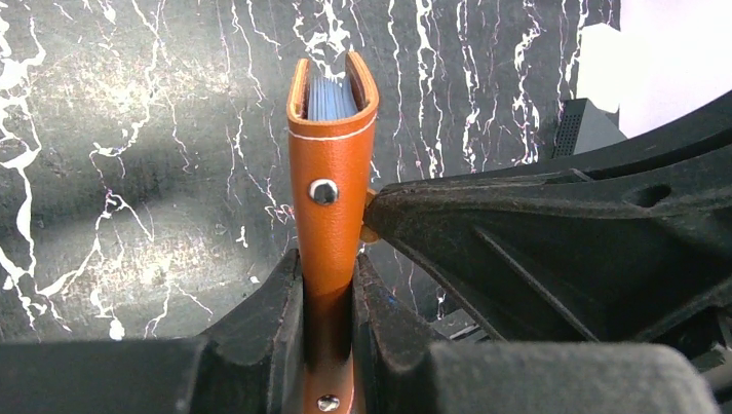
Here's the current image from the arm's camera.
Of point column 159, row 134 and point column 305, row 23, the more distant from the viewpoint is point column 305, row 23.
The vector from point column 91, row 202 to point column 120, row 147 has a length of 0.038 m.
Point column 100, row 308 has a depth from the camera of 0.262 m.
